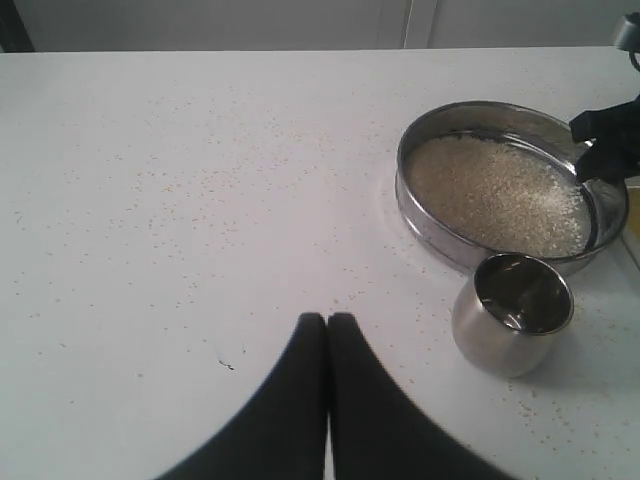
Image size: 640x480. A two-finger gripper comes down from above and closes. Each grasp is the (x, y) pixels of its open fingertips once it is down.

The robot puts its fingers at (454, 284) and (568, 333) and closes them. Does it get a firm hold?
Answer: Yes

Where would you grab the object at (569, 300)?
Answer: [[453, 275], [572, 344]]

